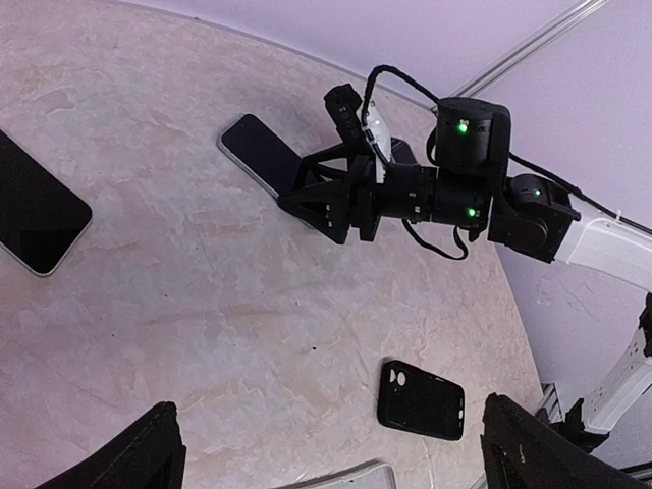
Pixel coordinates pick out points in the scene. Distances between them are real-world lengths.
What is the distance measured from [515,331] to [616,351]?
0.26m

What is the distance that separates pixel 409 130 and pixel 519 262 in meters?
0.39

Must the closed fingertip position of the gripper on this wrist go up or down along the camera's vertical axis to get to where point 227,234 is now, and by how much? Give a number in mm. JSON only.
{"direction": "up", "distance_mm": 60}

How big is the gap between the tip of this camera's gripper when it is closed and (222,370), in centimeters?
19.8

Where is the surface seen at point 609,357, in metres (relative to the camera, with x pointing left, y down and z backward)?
(-0.605, 0.240, -0.579)

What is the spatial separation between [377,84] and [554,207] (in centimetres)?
53.7

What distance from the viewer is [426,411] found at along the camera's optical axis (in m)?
0.38

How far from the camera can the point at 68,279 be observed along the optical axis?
0.22 m

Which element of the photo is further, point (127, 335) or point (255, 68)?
point (255, 68)

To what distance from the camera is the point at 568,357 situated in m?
0.65

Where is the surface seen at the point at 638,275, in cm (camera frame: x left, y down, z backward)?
(-31.6, 3.1, -26.9)

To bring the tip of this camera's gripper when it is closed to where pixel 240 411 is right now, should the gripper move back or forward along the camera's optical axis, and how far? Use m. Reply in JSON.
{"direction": "forward", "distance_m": 0.167}

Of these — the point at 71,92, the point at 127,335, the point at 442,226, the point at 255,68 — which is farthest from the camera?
the point at 442,226

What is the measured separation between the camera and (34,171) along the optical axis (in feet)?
0.70

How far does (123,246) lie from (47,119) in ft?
0.47

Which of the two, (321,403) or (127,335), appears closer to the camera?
(127,335)

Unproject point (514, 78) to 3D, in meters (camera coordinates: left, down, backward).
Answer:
(-0.456, -0.404, -0.730)

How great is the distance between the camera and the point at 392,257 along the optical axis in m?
0.47

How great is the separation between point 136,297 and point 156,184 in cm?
10.6

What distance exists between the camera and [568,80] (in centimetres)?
62.7

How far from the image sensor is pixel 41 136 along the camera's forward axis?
0.23 meters

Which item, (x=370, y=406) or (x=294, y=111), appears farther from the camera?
(x=294, y=111)

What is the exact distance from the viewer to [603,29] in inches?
21.09

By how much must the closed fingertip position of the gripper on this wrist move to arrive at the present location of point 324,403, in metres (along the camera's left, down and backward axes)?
(0.004, 0.096, -0.217)

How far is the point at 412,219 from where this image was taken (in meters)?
0.35

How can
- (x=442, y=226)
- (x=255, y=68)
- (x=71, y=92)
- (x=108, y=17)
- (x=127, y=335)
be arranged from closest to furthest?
1. (x=127, y=335)
2. (x=71, y=92)
3. (x=108, y=17)
4. (x=255, y=68)
5. (x=442, y=226)

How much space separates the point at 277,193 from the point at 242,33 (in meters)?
0.33
